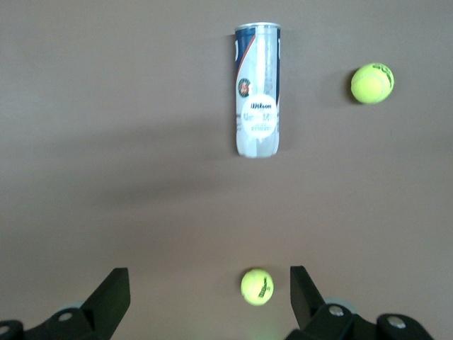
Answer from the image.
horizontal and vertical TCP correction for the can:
59 mm right; 158 mm up.
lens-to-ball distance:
452 mm.
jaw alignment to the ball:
254 mm right; 171 mm up.
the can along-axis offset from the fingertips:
296 mm.
